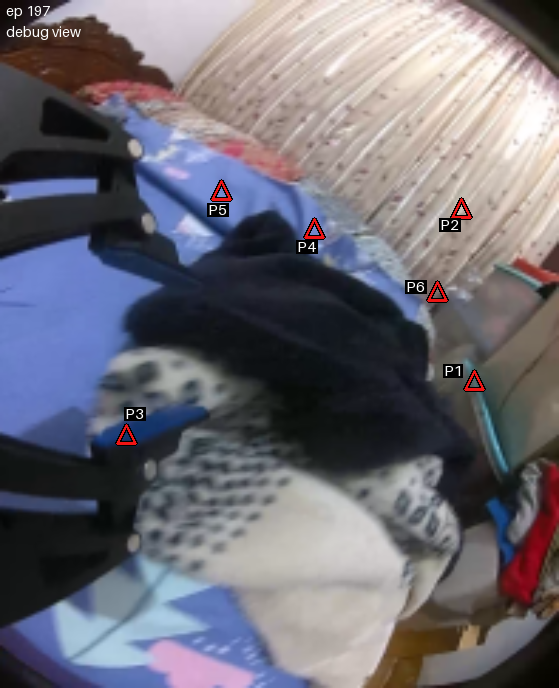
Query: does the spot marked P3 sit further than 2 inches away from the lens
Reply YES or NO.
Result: YES
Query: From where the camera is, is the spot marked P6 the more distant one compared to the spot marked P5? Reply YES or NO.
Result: YES
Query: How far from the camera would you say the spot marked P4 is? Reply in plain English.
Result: The spot marked P4 sits about 21.6 inches away.
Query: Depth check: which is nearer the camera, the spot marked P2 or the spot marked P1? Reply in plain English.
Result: The nearer one is the spot marked P1.
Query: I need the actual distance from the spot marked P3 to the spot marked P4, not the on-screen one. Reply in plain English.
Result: About 22.8 inches apart.
